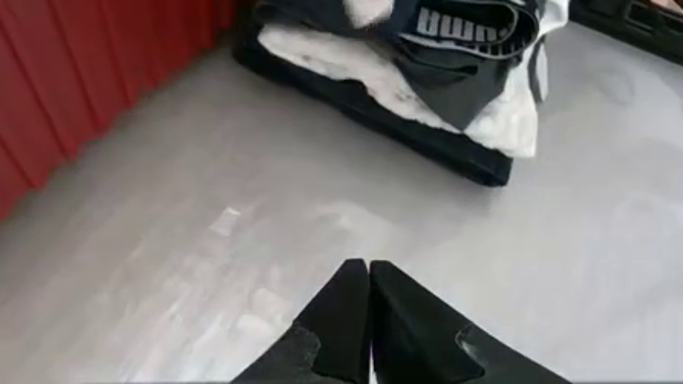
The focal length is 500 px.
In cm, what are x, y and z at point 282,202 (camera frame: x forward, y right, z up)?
(40.5, -4.9, -0.9)

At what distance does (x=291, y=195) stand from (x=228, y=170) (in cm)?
5.7

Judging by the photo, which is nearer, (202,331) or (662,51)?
(202,331)

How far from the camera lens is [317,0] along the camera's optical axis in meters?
0.340

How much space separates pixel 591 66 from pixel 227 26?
40.6cm

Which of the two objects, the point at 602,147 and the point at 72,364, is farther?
the point at 602,147

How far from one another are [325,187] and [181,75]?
17.7 cm

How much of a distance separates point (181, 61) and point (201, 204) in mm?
134

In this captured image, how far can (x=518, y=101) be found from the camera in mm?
388

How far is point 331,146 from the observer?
44.4 centimetres

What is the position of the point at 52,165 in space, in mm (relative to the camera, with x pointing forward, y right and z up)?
(348, -209, 19)

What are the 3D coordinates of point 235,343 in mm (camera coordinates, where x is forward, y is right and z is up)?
(337, -74, -104)

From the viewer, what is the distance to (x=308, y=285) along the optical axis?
370 millimetres

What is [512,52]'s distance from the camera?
359mm

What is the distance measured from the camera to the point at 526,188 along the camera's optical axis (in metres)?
0.454

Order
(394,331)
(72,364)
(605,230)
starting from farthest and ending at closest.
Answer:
1. (605,230)
2. (72,364)
3. (394,331)

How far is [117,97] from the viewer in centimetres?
37.5

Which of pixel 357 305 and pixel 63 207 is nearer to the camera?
pixel 357 305

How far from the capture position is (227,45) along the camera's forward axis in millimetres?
491

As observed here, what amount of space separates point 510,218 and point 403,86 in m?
0.151

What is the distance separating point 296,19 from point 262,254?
18.2 cm

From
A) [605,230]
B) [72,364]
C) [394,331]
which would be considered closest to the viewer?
[394,331]

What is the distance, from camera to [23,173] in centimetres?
32.4
